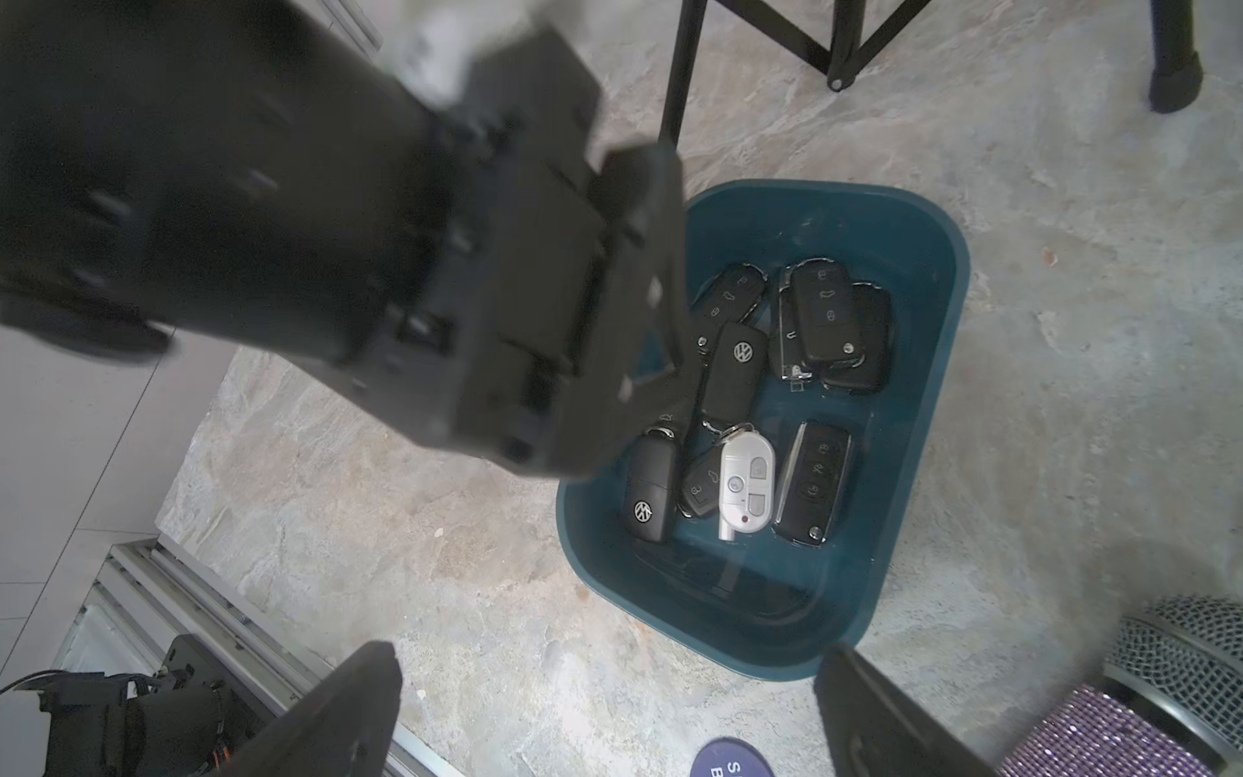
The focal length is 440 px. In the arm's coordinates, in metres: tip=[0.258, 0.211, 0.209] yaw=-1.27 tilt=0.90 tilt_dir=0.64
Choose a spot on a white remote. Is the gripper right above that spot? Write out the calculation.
White remote: pixel (748, 460)
Going straight down, the gripper lands at: (729, 612)
Error right in the picture: about 0.021 m
Error up in the picture: about 0.078 m
Picture right, in the arm's axes = (cos(yaw), sin(yaw)) = (cos(-1.27), sin(-1.27)) = (0.296, -0.955)
Picture up, in the arm's axes = (-sin(yaw), cos(yaw)) = (0.955, 0.296)
Move = error right * picture right + error up * picture up = 0.021 * (0.296, -0.955) + 0.078 * (0.955, 0.296) = (0.081, 0.003) m
New position = tip + move = (0.258, 0.211) + (0.081, 0.003) = (0.339, 0.214) m
Distance to move = sqrt(0.081^2 + 0.003^2) = 0.081 m
Lined up (within 0.02 m)? 0.081 >= 0.02, so no
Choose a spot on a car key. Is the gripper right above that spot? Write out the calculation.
Car key: pixel (817, 462)
Going straight down, the gripper lands at: (729, 612)
Error right in the picture: about 0.059 m
Error up in the picture: about 0.076 m
Picture right, in the arm's axes = (cos(yaw), sin(yaw)) = (cos(-1.27), sin(-1.27)) = (0.296, -0.955)
Picture up, in the arm's axes = (-sin(yaw), cos(yaw)) = (0.955, 0.296)
Move = error right * picture right + error up * picture up = 0.059 * (0.296, -0.955) + 0.076 * (0.955, 0.296) = (0.090, -0.034) m
New position = tip + move = (0.258, 0.211) + (0.090, -0.034) = (0.348, 0.177) m
Distance to move = sqrt(0.090^2 + (-0.034)^2) = 0.096 m
Lined up (within 0.02 m)? 0.096 >= 0.02, so no
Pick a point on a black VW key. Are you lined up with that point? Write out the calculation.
Black VW key: pixel (731, 298)
Going straight down, the gripper lands at: (729, 612)
Error right in the picture: about 0.021 m
Error up in the picture: about 0.189 m
Picture right, in the arm's axes = (cos(yaw), sin(yaw)) = (cos(-1.27), sin(-1.27)) = (0.296, -0.955)
Picture up, in the arm's axes = (-sin(yaw), cos(yaw)) = (0.955, 0.296)
Move = error right * picture right + error up * picture up = 0.021 * (0.296, -0.955) + 0.189 * (0.955, 0.296) = (0.187, 0.036) m
New position = tip + move = (0.258, 0.211) + (0.187, 0.036) = (0.445, 0.247) m
Distance to move = sqrt(0.187^2 + 0.036^2) = 0.190 m
Lined up (within 0.02 m)? 0.190 >= 0.02, so no
